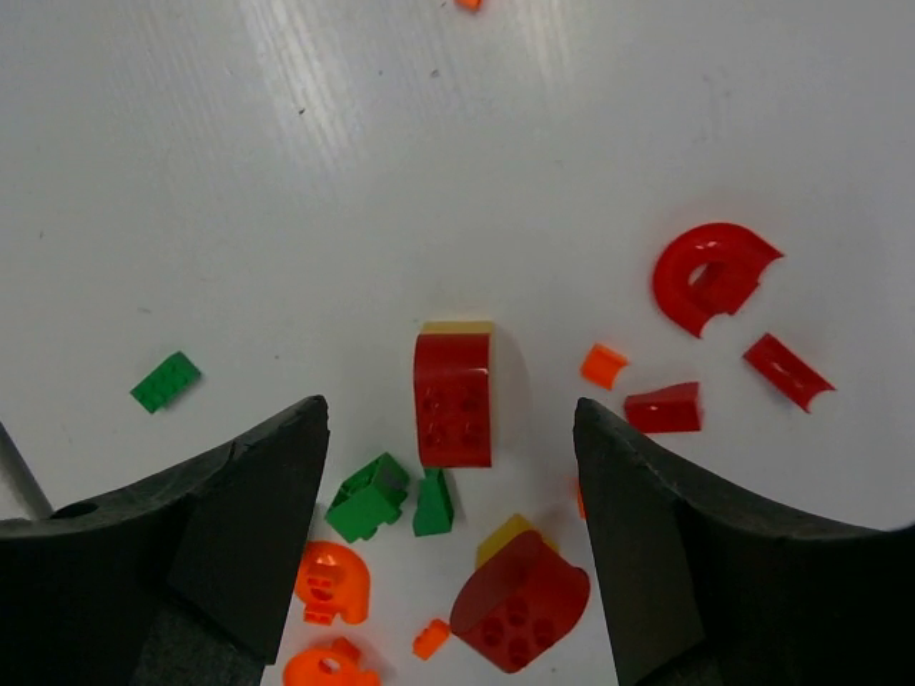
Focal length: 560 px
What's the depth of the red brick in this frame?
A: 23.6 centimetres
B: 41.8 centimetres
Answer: A
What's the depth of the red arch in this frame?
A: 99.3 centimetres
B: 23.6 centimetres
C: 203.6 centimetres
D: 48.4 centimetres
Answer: B
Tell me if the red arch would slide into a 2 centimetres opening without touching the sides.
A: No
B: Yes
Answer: A
